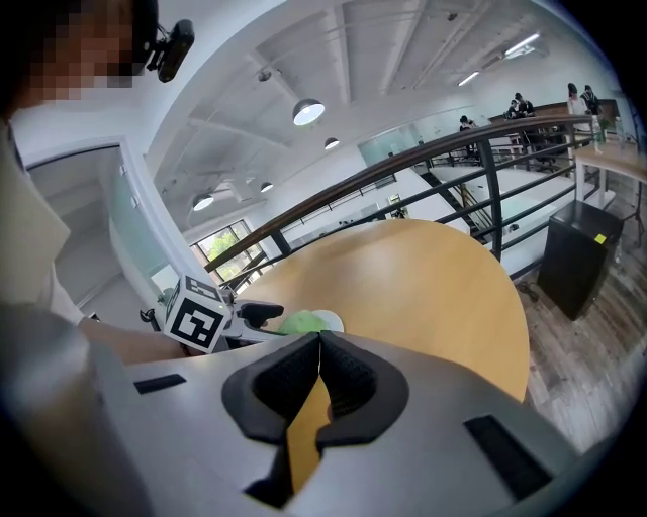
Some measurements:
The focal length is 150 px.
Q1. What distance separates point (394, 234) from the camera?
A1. ~0.501 meters

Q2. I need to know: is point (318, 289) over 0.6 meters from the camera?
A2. No

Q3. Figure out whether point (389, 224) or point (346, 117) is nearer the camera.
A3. Point (389, 224)

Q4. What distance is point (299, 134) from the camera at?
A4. ~4.867 meters

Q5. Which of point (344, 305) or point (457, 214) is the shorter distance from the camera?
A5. Point (344, 305)

